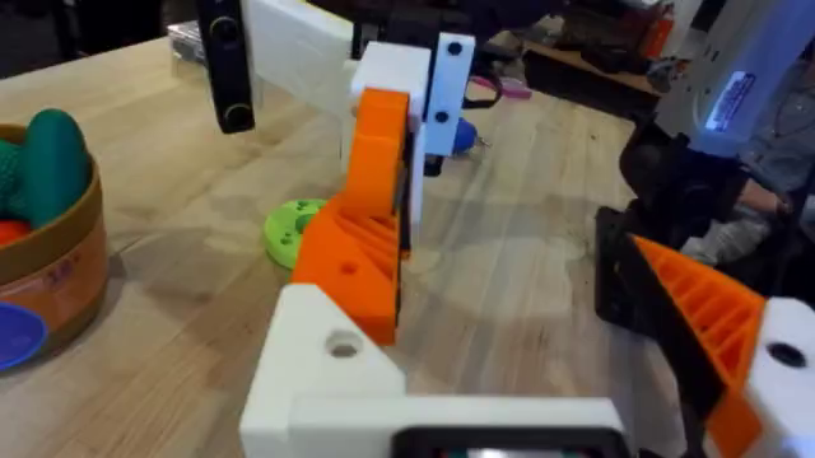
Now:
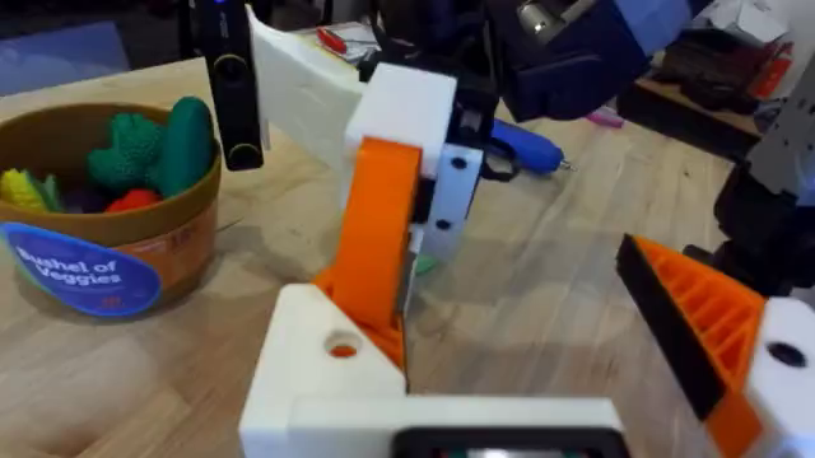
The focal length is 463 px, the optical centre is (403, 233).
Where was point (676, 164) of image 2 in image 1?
[583, 129]
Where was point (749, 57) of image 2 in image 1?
[638, 20]
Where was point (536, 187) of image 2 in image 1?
[456, 167]
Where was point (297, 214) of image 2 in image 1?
[205, 224]
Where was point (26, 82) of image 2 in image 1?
out of view
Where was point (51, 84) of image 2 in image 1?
out of view
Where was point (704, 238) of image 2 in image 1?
[615, 199]
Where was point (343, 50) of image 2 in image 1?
hidden
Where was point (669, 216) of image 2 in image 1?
[581, 180]
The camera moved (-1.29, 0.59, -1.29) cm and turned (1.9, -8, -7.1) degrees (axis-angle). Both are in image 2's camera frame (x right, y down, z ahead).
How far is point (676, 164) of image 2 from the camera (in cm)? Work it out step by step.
Same point in image 1: (583, 129)
Lens distortion: small
Without the rotation = (583, 129) rotated by (-1.9, 8, 7.1) degrees = (672, 167)
Shift in x = 672 − 676 = -4 px, too small to triangulate
Depth ≈ 75.9 cm
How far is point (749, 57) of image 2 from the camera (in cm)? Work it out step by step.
Same point in image 1: (638, 20)
Lens distortion: small
Without the rotation = (638, 20) rotated by (-1.9, 8, 7.1) degrees = (748, 57)
Shift in x = 748 − 749 = -1 px, too small to triangulate
Depth ≈ 159.2 cm
